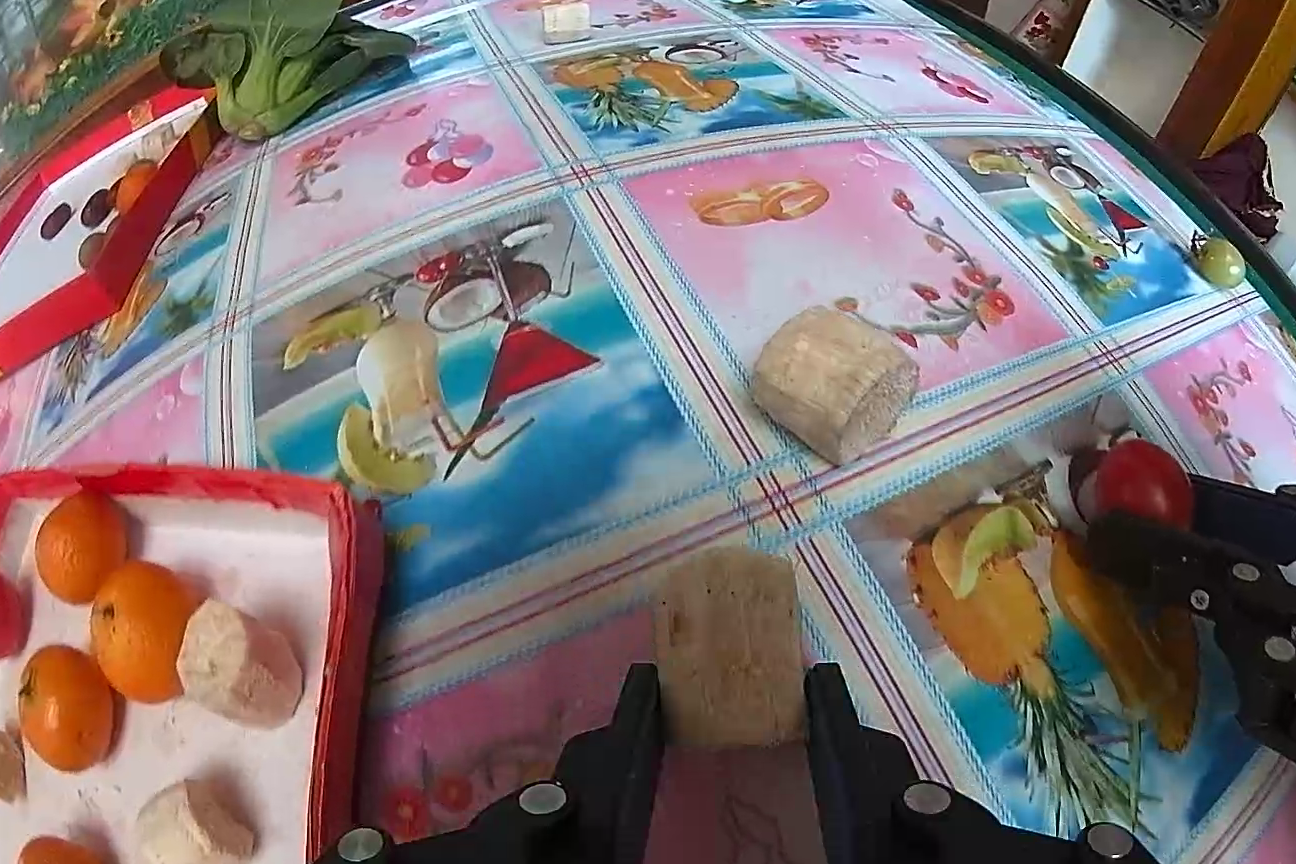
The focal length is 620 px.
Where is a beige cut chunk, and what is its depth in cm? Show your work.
Location: (729, 657)
Edges: (723, 546), (737, 747)
Span in pixels = √((737 − 723)² + (747 − 546)²) = 201 px
Actual span ≈ 3.6 cm
Distance from the camera = focal length × actual span ÷ span in pixels = 620 × 3.6 ÷ 201 = 11.1 cm
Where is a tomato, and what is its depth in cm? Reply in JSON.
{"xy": [1144, 482], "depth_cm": 13.2}
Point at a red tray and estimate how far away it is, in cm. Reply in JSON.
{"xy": [359, 587], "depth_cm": 10.8}
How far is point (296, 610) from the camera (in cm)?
12.4
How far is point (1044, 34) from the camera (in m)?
0.893
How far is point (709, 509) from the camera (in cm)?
14.9
